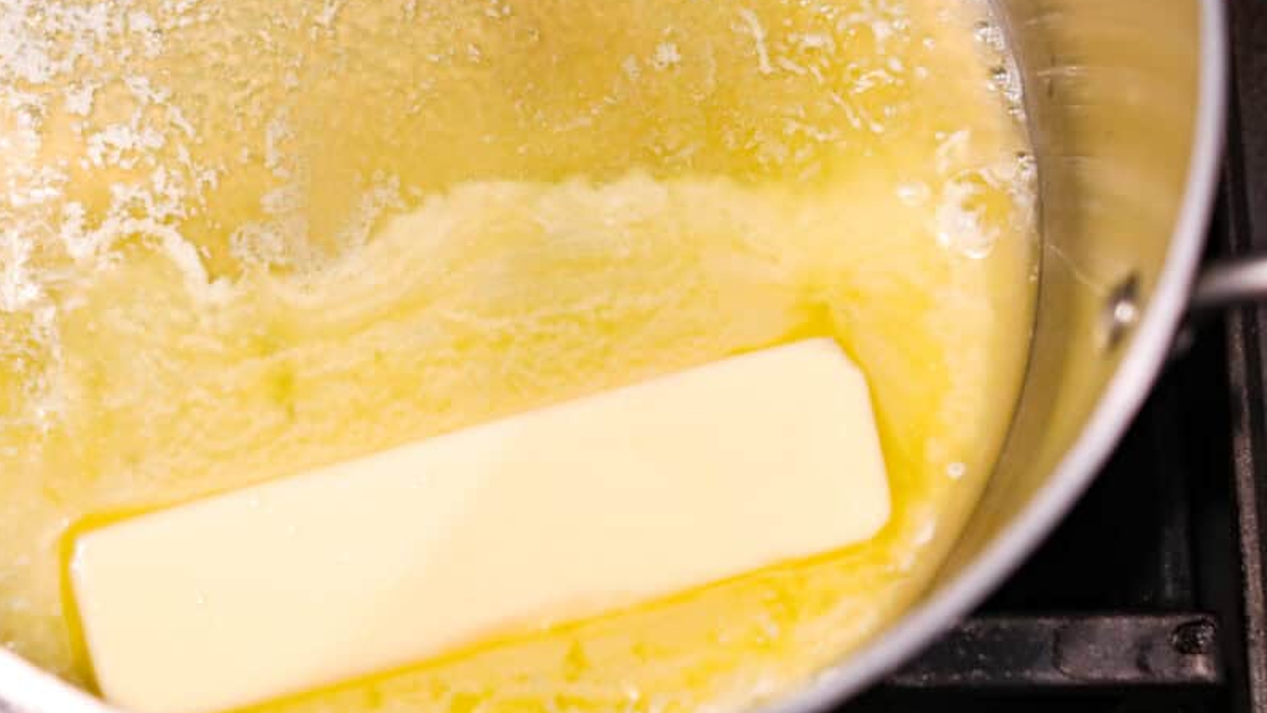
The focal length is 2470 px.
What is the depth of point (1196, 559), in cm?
37.6
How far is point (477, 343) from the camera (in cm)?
39.6
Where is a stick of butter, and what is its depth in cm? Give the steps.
Pixel: (483, 536)
Endpoints: (86, 638), (872, 433)
Size in the image = √((872 − 86)² + (638 − 433)²) = 812 px
Real size ≈ 12.2 cm
Distance from the camera = focal length × real size / size in the image = 2470 × 12.2 / 812 = 37.1 cm
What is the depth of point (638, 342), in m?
0.40
